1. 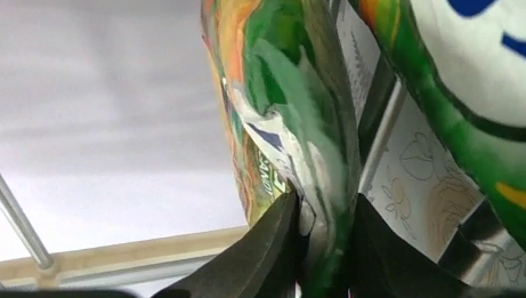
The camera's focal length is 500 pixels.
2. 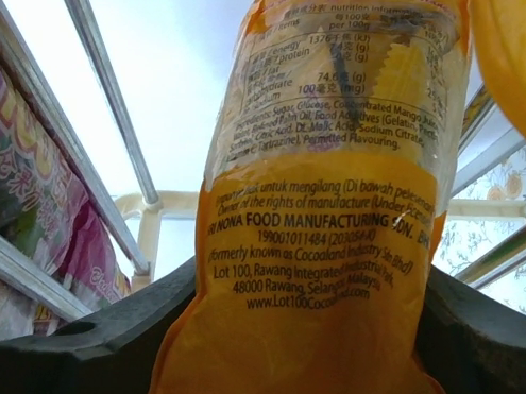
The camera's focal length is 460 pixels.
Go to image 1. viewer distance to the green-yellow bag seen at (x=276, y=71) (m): 0.102
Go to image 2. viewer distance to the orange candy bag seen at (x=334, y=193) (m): 0.087
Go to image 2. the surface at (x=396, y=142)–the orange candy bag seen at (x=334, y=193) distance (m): 0.017
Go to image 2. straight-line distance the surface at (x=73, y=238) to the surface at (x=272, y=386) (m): 0.151
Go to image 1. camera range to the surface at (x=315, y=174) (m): 0.104
